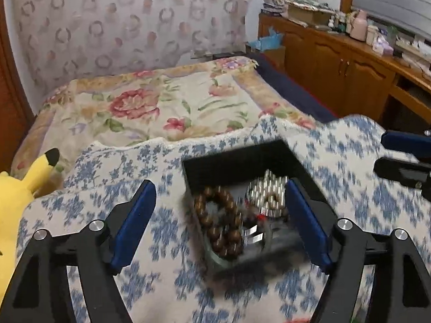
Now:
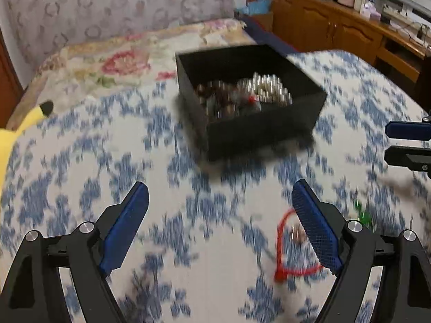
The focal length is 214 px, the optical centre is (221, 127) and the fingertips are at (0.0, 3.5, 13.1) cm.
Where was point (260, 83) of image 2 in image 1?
[269, 188]
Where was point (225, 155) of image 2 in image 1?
[230, 273]
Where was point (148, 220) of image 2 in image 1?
out of view
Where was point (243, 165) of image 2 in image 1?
[247, 282]
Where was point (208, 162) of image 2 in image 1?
[214, 281]
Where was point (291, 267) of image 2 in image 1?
out of view
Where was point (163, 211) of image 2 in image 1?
[172, 321]
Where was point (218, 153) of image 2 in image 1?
[224, 273]
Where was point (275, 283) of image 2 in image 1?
out of view
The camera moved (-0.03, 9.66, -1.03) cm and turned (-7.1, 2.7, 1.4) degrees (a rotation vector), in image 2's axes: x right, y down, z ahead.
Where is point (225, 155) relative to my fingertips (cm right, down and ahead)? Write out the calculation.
In image 1: (230, 273)
Lens distortion: too large to triangulate
Depth: about 20.1 cm
Right of the camera = (x - centre x) * depth / focal length = (225 - 221) * 20.1 / 214 = 0.4 cm
Down from the camera = (y - centre y) * depth / focal length = (155 - 127) * 20.1 / 214 = 2.6 cm
Offset = (right, down, depth) - fingertips = (0.4, 2.6, 20.1) - (0.0, 3.5, 13.1) = (0.4, -0.9, 7.0) cm
Between the fingers? no
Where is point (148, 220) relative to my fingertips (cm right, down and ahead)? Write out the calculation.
In image 1: out of view, so can't triangulate
Depth: about 15.9 cm
Right of the camera: about -6.0 cm
Down from the camera: about 7.8 cm
Offset = (right, down, depth) - fingertips = (-6.0, 7.8, 15.9) - (0.0, 3.5, 13.1) = (-6.0, 4.3, 2.8) cm
Between the fingers? no
